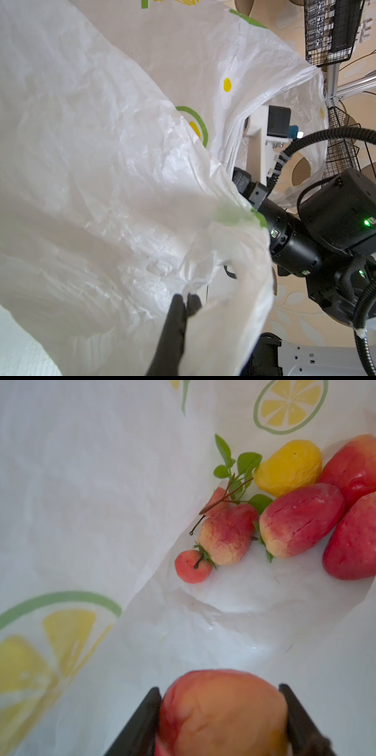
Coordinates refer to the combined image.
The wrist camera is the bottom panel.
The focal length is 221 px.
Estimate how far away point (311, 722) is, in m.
0.068
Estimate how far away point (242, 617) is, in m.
0.236
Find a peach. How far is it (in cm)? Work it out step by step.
Location: (221, 722)
Opposite edges: (161, 722), (286, 722)
Size in pixels = 286 - 161 = 125 px
Actual size ≈ 4.0 cm
Distance = focal length · actual size / size in pixels = 221 · 4.0 / 125 = 7.1 cm
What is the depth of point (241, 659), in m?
0.222
